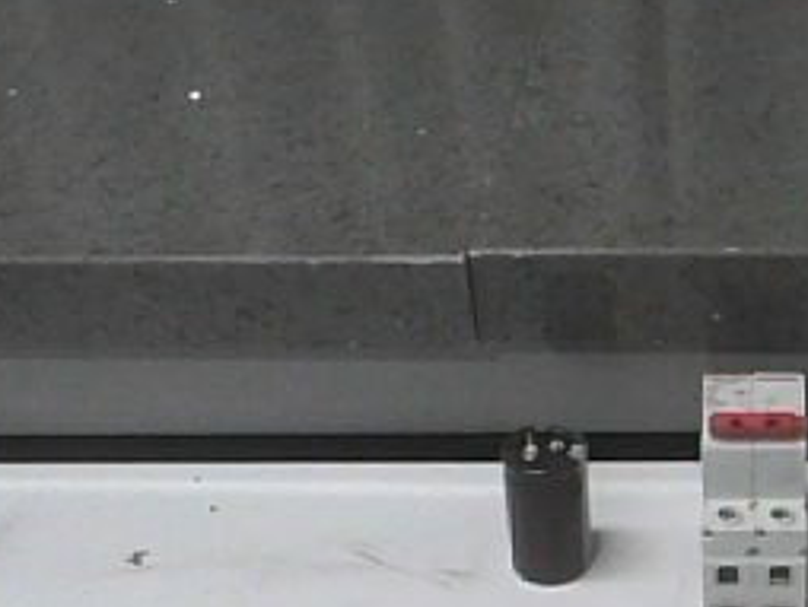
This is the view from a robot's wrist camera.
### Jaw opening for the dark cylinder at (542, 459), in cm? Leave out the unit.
2.8

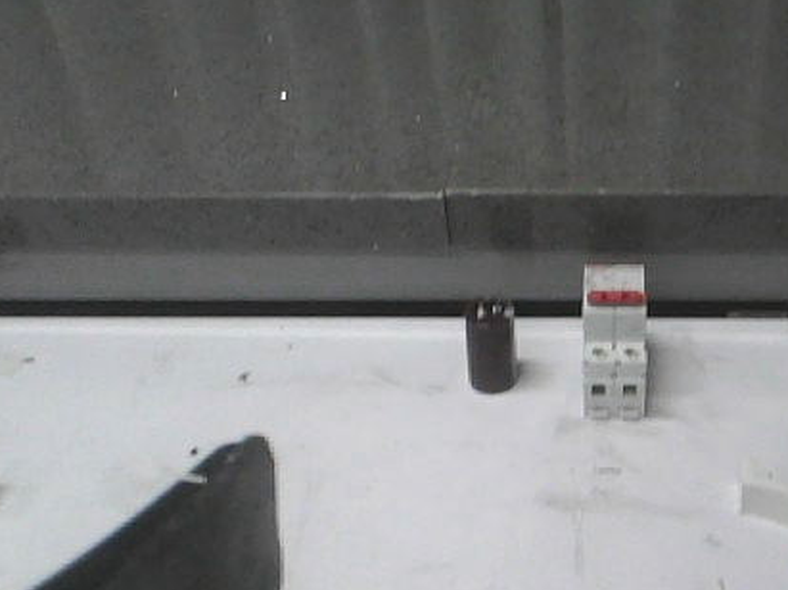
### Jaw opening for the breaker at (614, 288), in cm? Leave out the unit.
3.4

